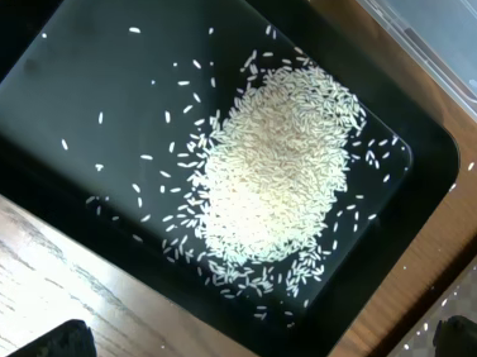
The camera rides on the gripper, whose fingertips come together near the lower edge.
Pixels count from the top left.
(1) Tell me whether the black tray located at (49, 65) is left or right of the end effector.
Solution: Left.
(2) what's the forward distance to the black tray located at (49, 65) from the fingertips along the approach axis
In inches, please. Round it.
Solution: About 7 inches.
